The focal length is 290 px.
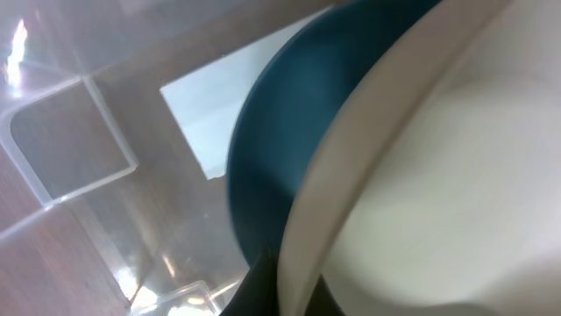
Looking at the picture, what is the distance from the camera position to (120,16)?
7.39 inches

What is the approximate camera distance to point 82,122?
7.90 inches

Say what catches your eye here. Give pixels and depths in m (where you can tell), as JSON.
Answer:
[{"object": "teal bowl", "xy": [273, 158]}, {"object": "white label", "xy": [215, 118], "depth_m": 0.203}]

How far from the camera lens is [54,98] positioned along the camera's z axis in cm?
19.7

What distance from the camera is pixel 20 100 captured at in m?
0.196

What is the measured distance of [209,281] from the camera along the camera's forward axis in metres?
0.230

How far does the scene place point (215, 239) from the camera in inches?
8.77

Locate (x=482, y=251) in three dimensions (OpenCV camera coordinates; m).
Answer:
(0.095, 0.044, 0.131)

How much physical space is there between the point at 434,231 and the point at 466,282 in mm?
44

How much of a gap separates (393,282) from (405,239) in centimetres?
2.4

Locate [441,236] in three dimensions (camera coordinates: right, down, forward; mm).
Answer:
(70, 34, 121)

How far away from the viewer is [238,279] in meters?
0.231

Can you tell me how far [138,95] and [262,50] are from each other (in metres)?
0.092

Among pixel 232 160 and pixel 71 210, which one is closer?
pixel 232 160

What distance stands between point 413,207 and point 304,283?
6.7cm

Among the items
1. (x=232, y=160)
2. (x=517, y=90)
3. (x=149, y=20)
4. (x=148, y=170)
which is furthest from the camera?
(x=148, y=170)

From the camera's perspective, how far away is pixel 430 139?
9.8cm

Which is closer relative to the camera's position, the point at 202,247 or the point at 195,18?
the point at 195,18
